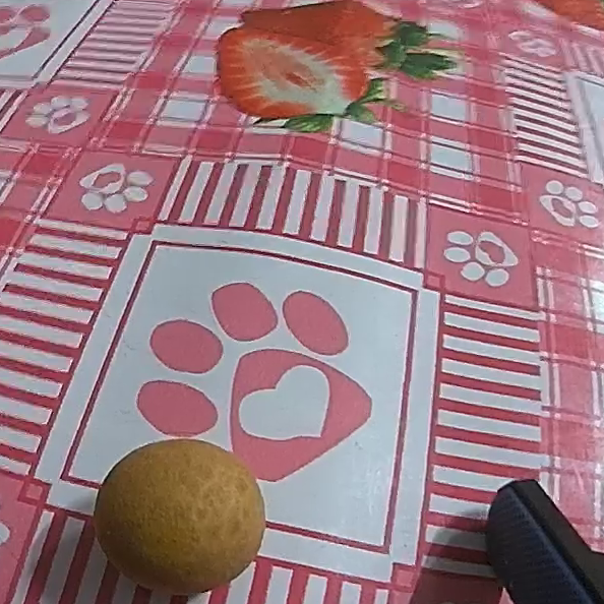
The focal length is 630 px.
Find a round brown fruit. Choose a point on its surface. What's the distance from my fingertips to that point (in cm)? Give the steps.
Where the fingertips would meet: at (226, 484), depth ≈ 12.9 cm
Round brown fruit: at (179, 518), depth ≈ 9.0 cm
Forward = object depth - fingertip depth = 9.0 - 12.9 = -3.9 cm
Right of the fingertips ≈ -0.7 cm
Down from the fingertips ≈ -0.6 cm
Distance = sqrt(forward^2 + right^2 + down^2) = sqrt((-3.9)^2 + (-0.7)^2 + (-0.6)^2) = 4.0 cm
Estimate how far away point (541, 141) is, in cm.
17.7
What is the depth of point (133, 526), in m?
0.091
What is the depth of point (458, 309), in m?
0.140
